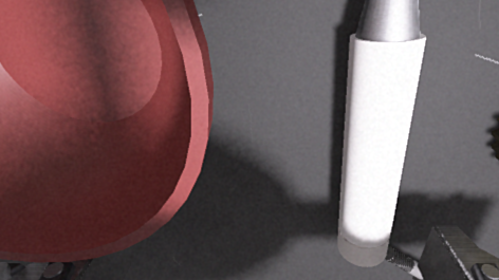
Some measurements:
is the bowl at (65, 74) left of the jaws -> yes
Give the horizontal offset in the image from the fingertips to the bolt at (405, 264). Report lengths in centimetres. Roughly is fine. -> 5cm right, roughly.
